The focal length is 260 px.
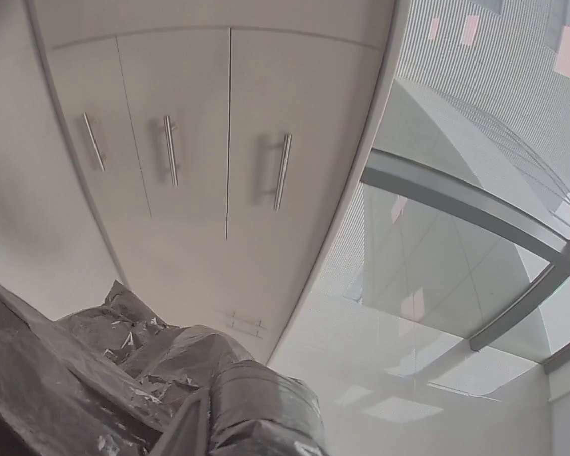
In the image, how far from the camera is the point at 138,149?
52.5 cm

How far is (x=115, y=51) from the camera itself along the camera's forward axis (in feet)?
1.25

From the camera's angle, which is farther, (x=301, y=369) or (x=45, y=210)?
(x=301, y=369)

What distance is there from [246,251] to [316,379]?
84.6 cm

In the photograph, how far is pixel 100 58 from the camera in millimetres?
390

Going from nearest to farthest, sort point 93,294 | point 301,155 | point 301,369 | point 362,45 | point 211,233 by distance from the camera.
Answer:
point 362,45 → point 301,155 → point 211,233 → point 93,294 → point 301,369

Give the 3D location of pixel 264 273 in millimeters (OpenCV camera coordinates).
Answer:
(-52, 118, 680)

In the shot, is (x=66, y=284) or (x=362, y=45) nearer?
(x=362, y=45)

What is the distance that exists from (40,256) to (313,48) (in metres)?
0.87

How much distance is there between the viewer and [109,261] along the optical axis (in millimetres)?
911

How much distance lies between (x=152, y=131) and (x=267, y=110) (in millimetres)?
253

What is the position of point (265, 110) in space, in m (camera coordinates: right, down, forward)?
(-0.025, -0.193, 0.420)

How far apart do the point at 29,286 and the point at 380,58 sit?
3.265ft

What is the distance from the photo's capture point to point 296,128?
0.43 m

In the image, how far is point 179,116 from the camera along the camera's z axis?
1.496 ft

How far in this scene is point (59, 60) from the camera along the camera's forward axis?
38.9 cm

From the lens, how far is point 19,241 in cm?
47.2

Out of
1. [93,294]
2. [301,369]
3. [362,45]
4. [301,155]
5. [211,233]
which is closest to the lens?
[362,45]

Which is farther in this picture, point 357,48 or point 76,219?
point 76,219

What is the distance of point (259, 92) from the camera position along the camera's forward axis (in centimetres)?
40.1

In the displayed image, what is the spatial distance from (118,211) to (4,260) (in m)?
0.37

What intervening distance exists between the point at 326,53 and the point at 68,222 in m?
0.84

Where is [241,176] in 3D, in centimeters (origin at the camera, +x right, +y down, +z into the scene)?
(-8.4, -10.3, 51.4)
